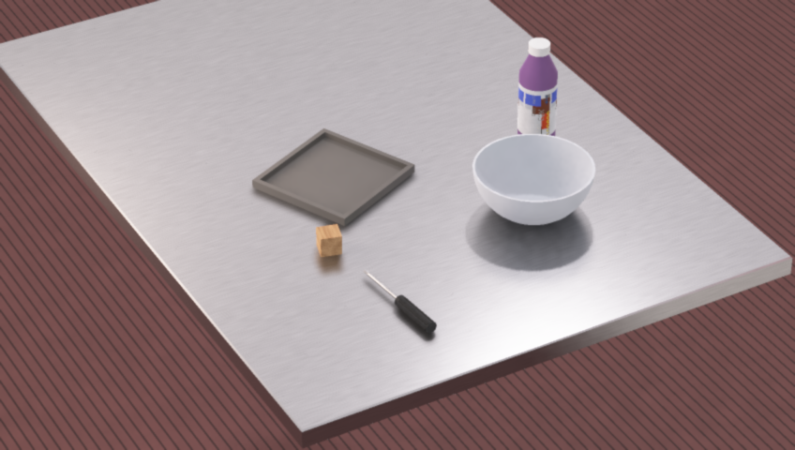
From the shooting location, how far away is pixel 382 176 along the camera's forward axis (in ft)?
11.44

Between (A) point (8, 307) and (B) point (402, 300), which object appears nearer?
(B) point (402, 300)

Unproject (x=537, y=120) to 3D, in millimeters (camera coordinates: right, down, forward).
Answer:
(197, -147, 3528)

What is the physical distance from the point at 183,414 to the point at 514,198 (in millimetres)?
1125

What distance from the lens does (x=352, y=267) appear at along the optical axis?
10.876 feet

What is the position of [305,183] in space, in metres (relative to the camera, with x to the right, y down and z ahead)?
(-0.128, -0.058, 3.472)

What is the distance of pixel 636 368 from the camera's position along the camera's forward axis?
4.46 metres

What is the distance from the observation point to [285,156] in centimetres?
351.2

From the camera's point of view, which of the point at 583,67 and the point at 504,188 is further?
the point at 583,67

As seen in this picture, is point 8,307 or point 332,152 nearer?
point 332,152

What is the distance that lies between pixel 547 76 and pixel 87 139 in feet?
2.17

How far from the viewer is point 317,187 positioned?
3.46 metres

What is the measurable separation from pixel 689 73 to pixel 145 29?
176.9cm

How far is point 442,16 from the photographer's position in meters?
3.85

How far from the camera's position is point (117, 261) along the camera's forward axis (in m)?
4.73

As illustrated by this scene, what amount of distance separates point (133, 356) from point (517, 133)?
118.7cm

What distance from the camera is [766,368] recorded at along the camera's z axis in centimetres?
446.2
